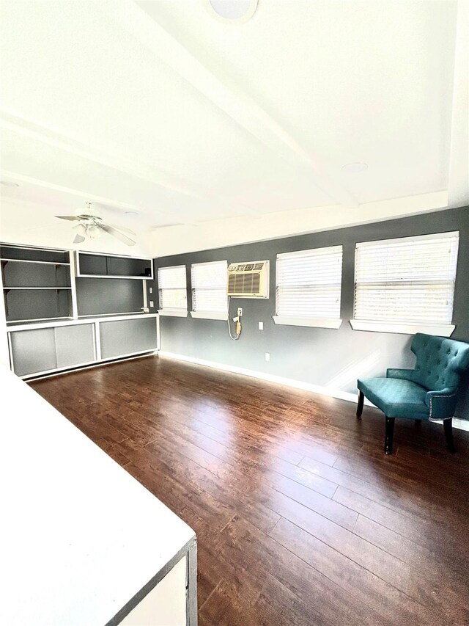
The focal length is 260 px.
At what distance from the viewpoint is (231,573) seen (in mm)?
1368

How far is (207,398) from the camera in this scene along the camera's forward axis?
3.55m

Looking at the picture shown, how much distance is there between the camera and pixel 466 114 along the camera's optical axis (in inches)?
54.2

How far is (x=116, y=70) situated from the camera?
1.37 m

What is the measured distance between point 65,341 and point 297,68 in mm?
5026

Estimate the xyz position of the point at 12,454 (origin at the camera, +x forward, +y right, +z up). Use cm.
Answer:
(94, -80, -51)

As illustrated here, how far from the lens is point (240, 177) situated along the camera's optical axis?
8.59ft

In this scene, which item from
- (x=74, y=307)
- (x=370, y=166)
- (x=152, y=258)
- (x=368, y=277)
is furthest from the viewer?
(x=152, y=258)

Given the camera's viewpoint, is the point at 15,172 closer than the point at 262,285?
Yes

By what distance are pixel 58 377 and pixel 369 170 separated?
5294 millimetres

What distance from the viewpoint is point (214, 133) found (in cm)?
190

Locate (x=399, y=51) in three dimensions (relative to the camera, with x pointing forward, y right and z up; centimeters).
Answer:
(122, 78, 123)

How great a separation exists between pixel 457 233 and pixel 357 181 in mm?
1177

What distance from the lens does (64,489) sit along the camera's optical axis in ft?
2.50

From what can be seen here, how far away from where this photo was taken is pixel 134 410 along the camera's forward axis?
3191mm

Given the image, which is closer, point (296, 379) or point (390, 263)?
point (390, 263)

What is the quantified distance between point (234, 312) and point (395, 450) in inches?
115

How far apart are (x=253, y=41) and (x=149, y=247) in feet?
16.4

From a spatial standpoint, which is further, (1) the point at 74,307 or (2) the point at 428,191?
(1) the point at 74,307

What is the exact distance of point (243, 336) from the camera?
446cm

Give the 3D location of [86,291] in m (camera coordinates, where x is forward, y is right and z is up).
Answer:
(5.27, -3.03, 0.43)

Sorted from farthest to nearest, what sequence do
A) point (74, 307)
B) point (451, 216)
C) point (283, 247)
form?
point (74, 307), point (283, 247), point (451, 216)

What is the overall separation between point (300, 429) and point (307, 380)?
3.78ft
